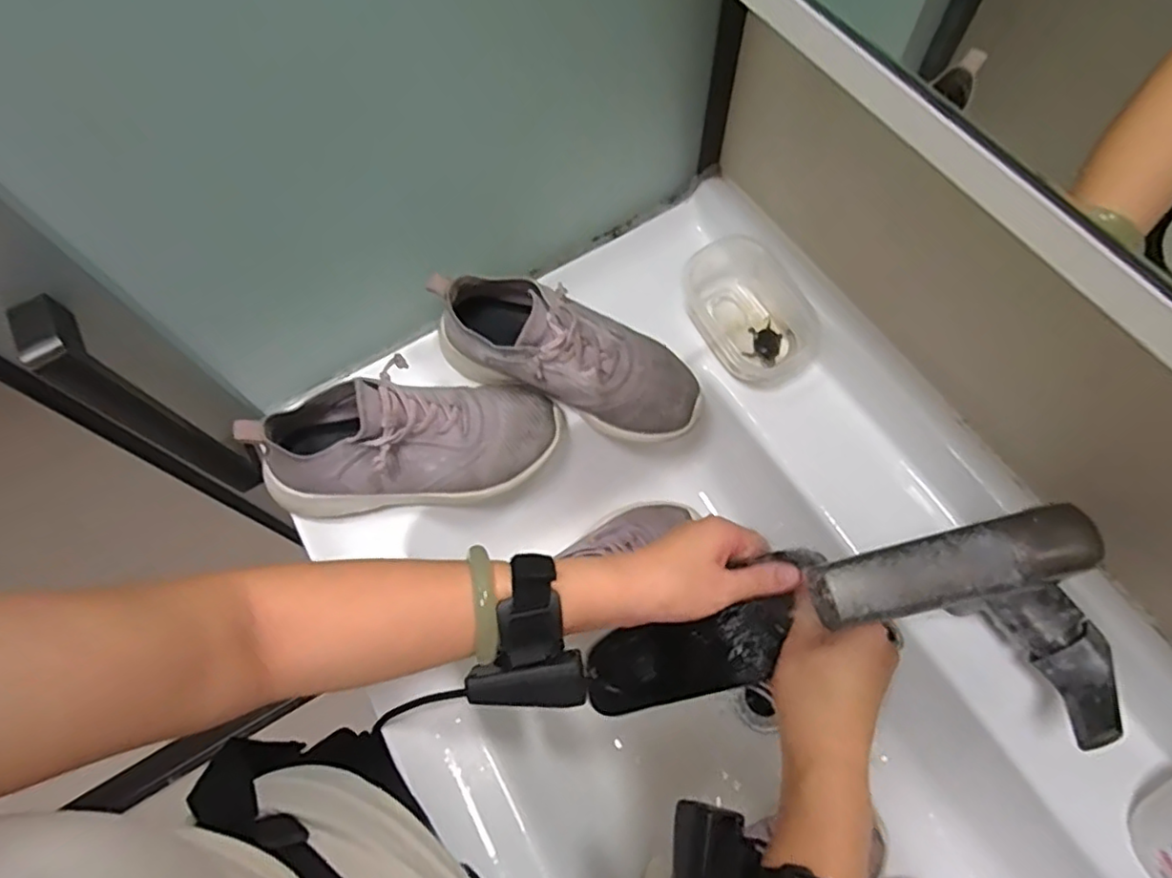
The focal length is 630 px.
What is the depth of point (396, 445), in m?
0.45
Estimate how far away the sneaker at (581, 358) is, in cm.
51.4
